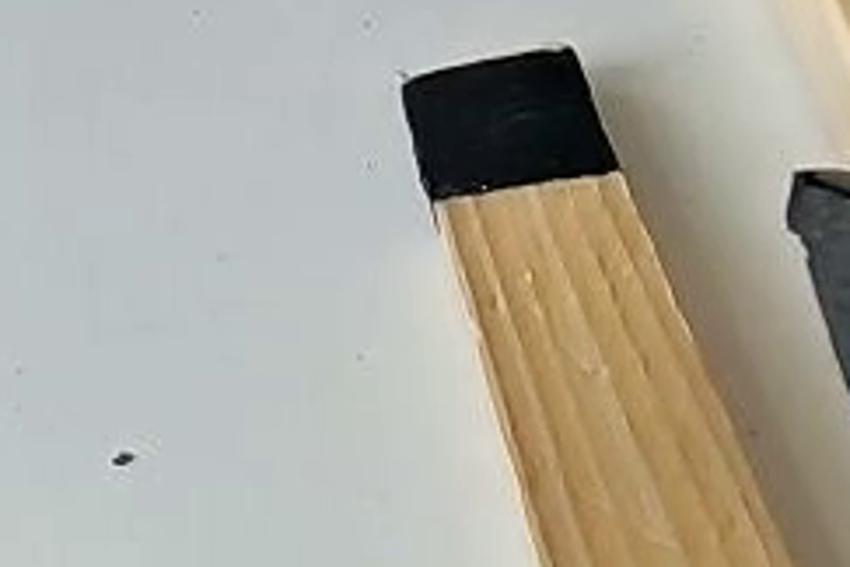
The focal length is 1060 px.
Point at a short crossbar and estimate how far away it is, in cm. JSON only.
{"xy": [617, 526], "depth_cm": 11.4}
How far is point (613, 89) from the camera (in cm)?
15.2
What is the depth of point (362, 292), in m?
0.14
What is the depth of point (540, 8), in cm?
16.4
